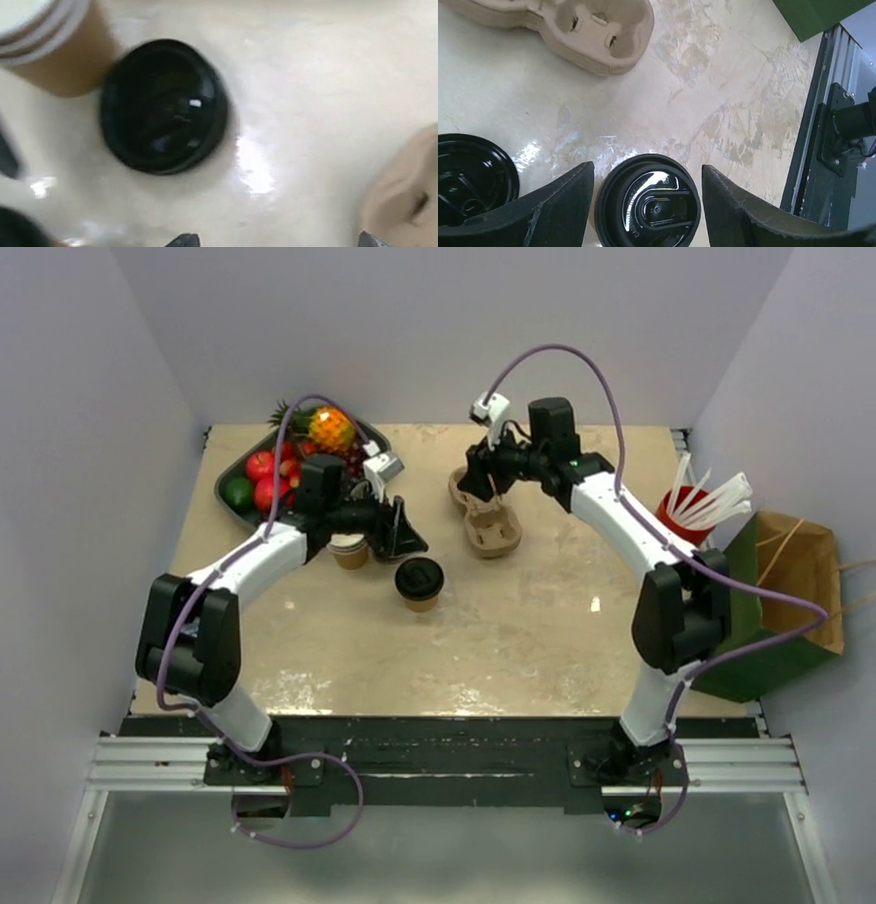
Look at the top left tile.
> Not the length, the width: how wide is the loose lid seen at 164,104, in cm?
8.8 cm.
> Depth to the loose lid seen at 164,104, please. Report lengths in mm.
354 mm.
